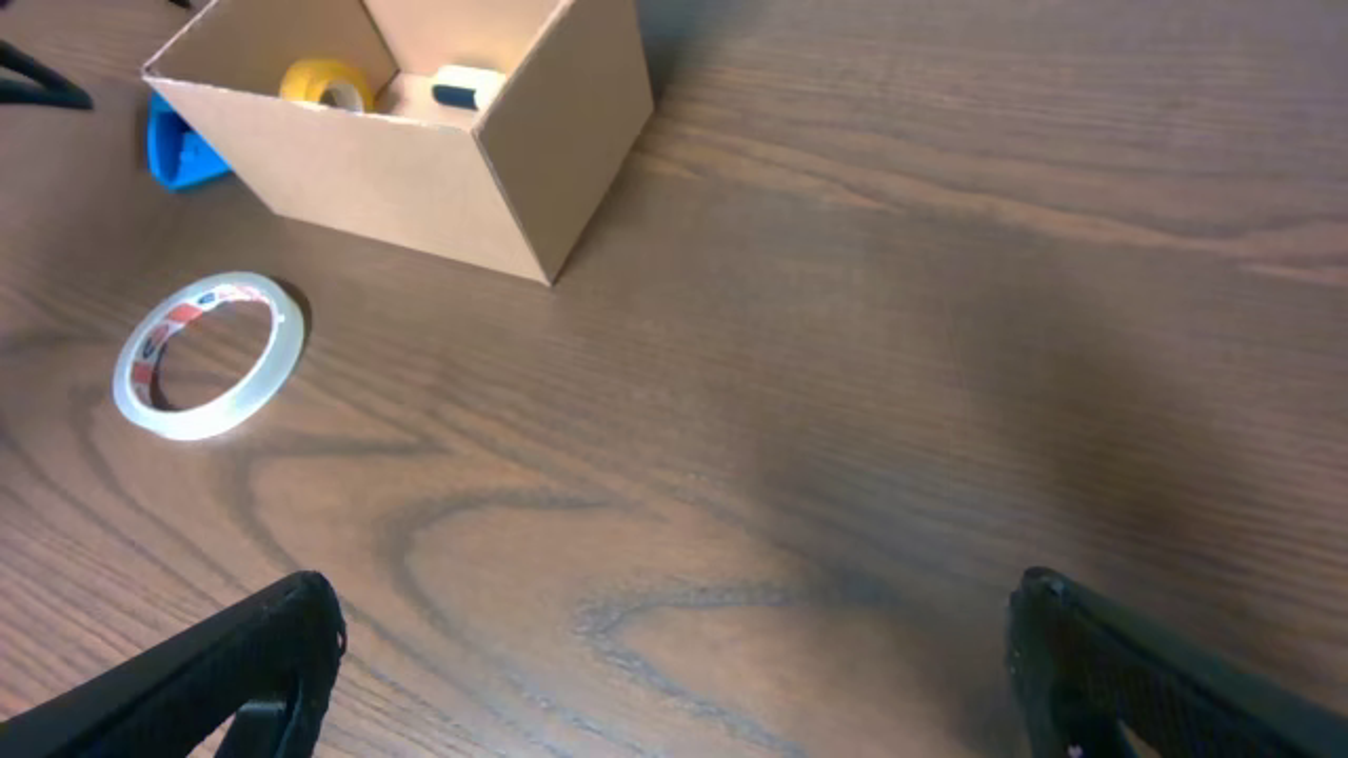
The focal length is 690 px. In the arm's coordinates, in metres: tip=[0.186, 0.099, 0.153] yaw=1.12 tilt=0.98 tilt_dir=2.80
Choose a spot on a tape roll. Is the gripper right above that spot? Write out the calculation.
Tape roll: pixel (207, 420)
Where the gripper would land: (746, 720)
Error right in the picture ≈ -0.251 m
Error up in the picture ≈ 0.130 m
Picture right, in the arm's axes = (cos(yaw), sin(yaw)) = (cos(1.12), sin(1.12)) = (0.436, 0.900)
Picture up, in the arm's axes = (-sin(yaw), cos(yaw)) = (-0.900, 0.436)
Move = error right · picture right + error up · picture up = -0.251 · (0.436, 0.900) + 0.130 · (-0.900, 0.436) = (-0.226, -0.169) m
Target = tip + move = (0.186, 0.099) + (-0.226, -0.169) = (-0.040, -0.070) m
Distance to move = √((-0.226)² + (-0.169)²) = 0.282 m
Lined up (within 0.02 m)? 0.282 ≥ 0.02, so no
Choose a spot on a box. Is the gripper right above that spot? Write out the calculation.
Box: pixel (470, 186)
Where the gripper would land: (746, 720)
Error right in the picture ≈ -0.101 m
Error up in the picture ≈ 0.199 m
Picture right, in the arm's axes = (cos(yaw), sin(yaw)) = (cos(1.12), sin(1.12)) = (0.436, 0.900)
Picture up, in the arm's axes = (-sin(yaw), cos(yaw)) = (-0.900, 0.436)
Move = error right · picture right + error up · picture up = -0.101 · (0.436, 0.900) + 0.199 · (-0.900, 0.436) = (-0.223, -0.004) m
Target = tip + move = (0.186, 0.099) + (-0.223, -0.004) = (-0.037, 0.095) m
Distance to move = √((-0.223)² + (-0.004)²) = 0.223 m
Lined up (within 0.02 m)? 0.223 ≥ 0.02, so no
